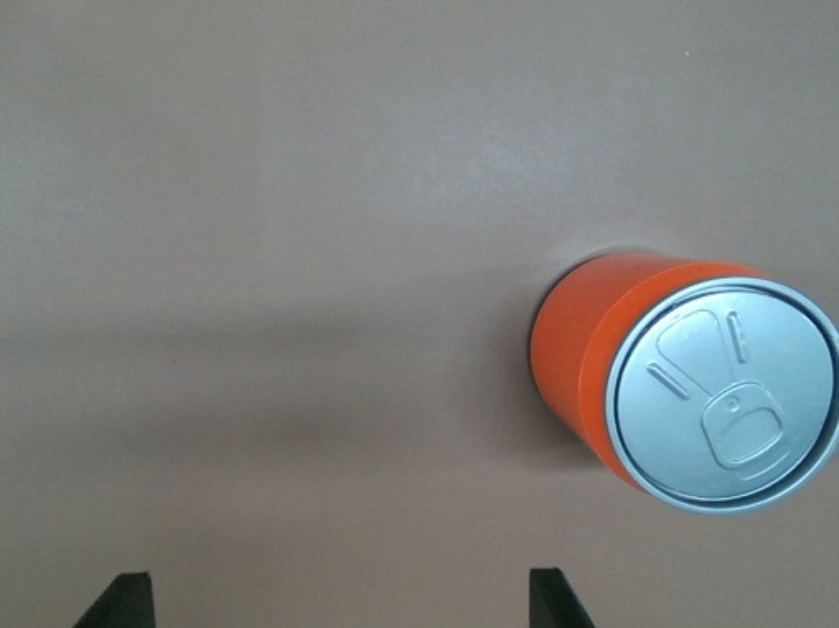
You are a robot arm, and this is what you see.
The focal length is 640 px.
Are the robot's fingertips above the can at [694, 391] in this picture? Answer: No
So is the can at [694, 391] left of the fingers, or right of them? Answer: Right
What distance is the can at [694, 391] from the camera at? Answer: 43 centimeters
